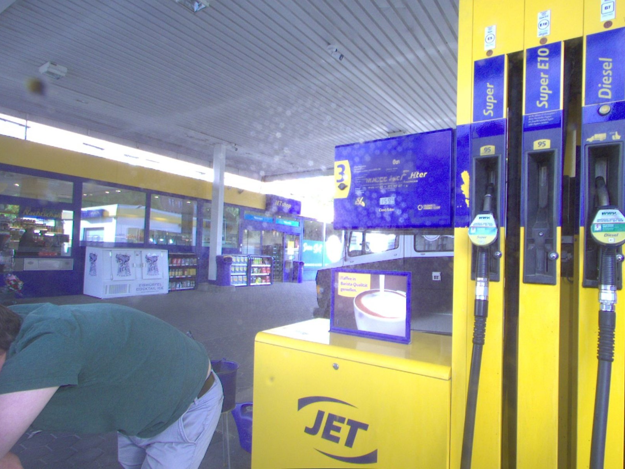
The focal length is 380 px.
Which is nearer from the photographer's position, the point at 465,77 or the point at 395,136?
the point at 465,77

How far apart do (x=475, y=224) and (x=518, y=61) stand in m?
0.47

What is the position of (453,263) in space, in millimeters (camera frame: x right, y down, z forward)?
(552, 106, 1433)

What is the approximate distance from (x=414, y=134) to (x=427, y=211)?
0.26 meters

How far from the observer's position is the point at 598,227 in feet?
3.93

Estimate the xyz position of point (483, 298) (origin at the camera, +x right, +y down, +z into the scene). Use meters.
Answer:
(2.27, 0.80, 4.85)

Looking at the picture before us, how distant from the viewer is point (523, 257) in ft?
4.43

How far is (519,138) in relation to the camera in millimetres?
1104

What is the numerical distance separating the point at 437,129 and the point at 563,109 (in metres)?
0.35

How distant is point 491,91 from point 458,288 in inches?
170

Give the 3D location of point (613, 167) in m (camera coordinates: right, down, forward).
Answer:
(0.95, -0.20, 1.15)

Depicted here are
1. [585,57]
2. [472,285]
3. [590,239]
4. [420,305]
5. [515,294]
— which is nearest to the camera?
[585,57]

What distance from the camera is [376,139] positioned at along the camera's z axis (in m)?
1.39

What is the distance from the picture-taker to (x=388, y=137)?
4.58 feet

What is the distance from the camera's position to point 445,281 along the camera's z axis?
5169 mm

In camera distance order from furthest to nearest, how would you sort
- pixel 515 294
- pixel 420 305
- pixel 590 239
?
1. pixel 420 305
2. pixel 515 294
3. pixel 590 239

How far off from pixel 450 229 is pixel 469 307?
165 inches

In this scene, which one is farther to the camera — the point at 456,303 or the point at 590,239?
the point at 456,303

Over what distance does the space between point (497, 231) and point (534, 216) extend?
18cm

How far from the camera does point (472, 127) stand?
3.78 ft

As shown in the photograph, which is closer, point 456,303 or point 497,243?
point 497,243

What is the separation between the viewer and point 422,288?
534cm

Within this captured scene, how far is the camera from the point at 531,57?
1.08 m
